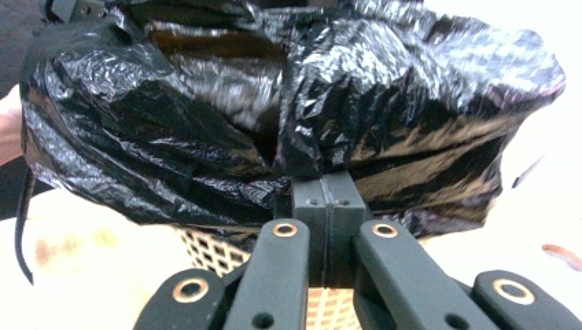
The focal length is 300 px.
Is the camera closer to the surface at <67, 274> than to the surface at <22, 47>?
yes
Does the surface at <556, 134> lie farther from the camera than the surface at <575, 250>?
yes
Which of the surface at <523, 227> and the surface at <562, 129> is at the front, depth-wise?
The closer one is the surface at <523, 227>.
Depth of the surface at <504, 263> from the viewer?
The depth is 364mm.
